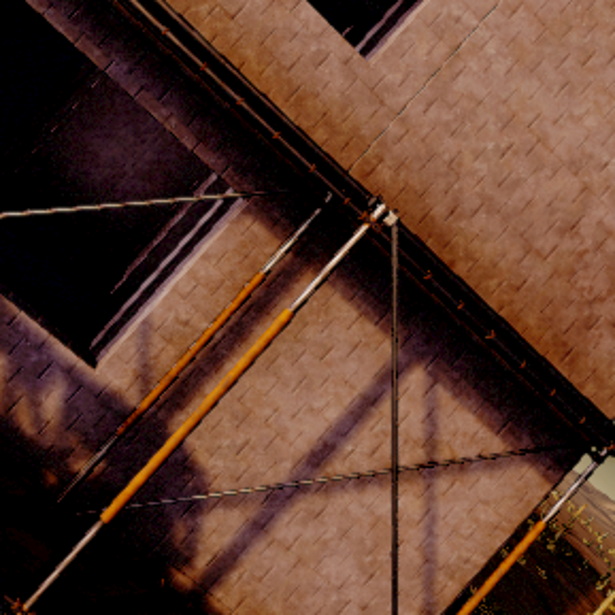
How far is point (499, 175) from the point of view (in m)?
6.97

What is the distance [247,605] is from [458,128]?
5.33 m

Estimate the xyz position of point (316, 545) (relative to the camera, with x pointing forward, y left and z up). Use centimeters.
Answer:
(749, -5, -240)

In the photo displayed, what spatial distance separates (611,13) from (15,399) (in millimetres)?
7042

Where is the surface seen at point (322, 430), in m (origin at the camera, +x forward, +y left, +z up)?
(7.21, -0.12, -1.20)

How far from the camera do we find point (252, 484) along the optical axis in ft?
23.6

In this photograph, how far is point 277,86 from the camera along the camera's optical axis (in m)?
6.31

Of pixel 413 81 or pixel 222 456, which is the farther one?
pixel 222 456

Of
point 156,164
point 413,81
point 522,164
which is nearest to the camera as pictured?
point 413,81

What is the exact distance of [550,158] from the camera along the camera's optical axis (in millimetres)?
7046

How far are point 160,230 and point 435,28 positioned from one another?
12.5 metres

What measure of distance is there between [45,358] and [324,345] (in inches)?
107

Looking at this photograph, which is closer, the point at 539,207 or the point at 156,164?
the point at 539,207

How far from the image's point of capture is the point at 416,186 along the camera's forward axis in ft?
22.4

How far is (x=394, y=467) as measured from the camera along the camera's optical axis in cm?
543

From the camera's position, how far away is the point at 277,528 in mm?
7359

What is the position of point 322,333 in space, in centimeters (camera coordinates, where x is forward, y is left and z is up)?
(697, -13, -21)

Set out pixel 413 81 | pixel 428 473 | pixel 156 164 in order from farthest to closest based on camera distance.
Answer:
pixel 156 164 > pixel 428 473 > pixel 413 81

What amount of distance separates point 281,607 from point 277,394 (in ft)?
7.47

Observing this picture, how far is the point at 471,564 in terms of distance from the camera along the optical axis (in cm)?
791

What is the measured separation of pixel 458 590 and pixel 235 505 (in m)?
2.65

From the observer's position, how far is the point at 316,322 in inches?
273

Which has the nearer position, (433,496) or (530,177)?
(530,177)
